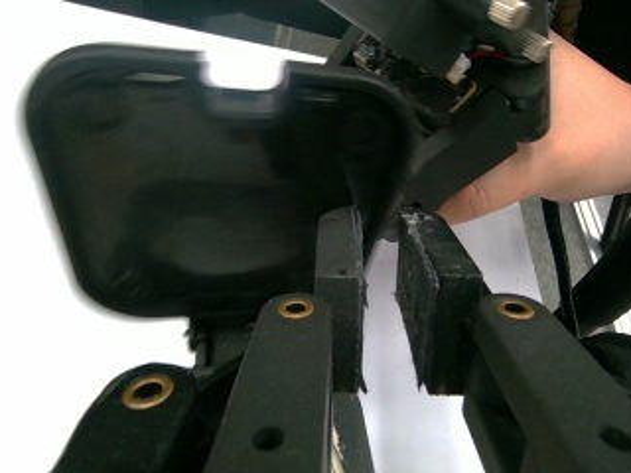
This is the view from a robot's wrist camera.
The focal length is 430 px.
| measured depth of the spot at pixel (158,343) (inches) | 8 |
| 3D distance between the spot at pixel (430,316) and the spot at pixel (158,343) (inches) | 6 |
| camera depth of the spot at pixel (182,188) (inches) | 4 |
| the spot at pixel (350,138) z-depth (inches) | 3 |
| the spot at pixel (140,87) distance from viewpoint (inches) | 3 |
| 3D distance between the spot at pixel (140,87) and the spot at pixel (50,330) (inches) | 6 |
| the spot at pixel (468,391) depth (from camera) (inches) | 3 |
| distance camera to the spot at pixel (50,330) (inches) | 8 |
